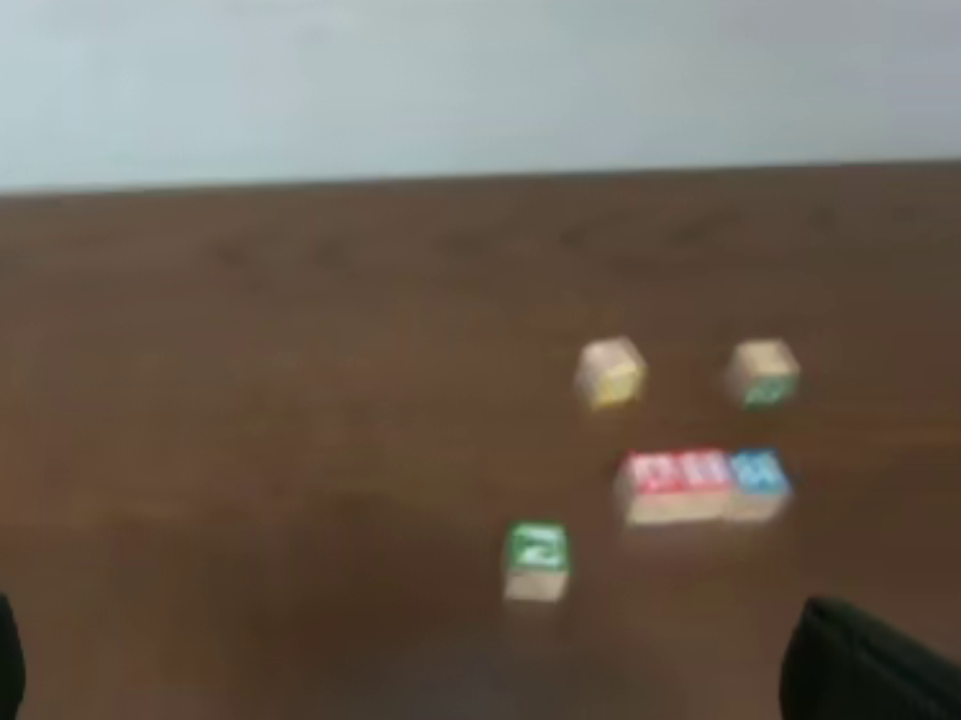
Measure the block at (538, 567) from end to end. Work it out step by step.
Physical size ≈ 4.1 cm
Opposite edges: (538, 523), (538, 600)
Apparent size = 600 - 523 = 77 px
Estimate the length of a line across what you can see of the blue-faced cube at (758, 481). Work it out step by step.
Physical size ≈ 4.2 cm
Opposite edges: (758, 449), (758, 518)
Apparent size = 518 - 449 = 69 px
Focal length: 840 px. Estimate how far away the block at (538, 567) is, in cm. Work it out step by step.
Depth = focal length · physical size / apparent size = 840 · 4.1 / 77 = 44.7 cm
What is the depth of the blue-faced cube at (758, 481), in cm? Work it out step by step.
Depth = focal length · physical size / apparent size = 840 · 4.2 / 69 = 51.1 cm
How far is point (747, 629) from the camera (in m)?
0.448
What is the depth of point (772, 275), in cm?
67.0
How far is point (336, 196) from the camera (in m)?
0.729
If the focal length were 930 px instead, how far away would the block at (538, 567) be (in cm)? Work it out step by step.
Depth = focal length · physical size / apparent size = 930 · 4.1 / 77 = 49.5 cm
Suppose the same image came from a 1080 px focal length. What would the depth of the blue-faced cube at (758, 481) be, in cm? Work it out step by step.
Depth = focal length · physical size / apparent size = 1080 · 4.2 / 69 = 65.7 cm
